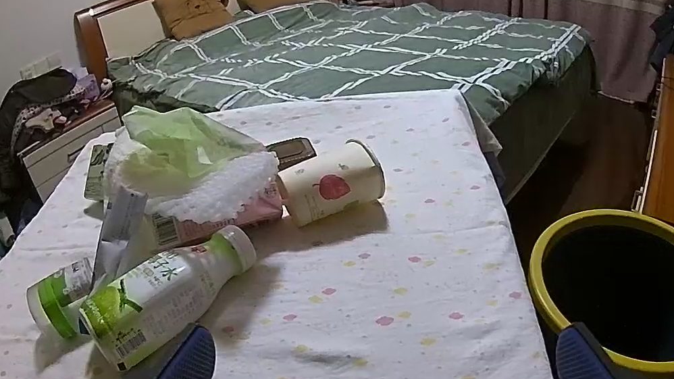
**Question:** Suppose the image is mirrored across its horizontal midline. Is the yellow-rimmed bin located at x=641, y=284 then left or right of centre?
**Answer:** right

**Question:** Suppose the pink-printed wrapper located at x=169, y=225 gets bumped rightward in the photo. Does that move it toward the centre?
**Answer:** yes

**Question:** Suppose the left side of the image were blacked out. Would the part of the yellow-rimmed bin located at x=641, y=284 be hidden?
**Answer:** no

**Question:** If a tool sweeps the paper cup rightward in the camera image, does the paper cup get closer to the pink-printed wrapper?
**Answer:** no

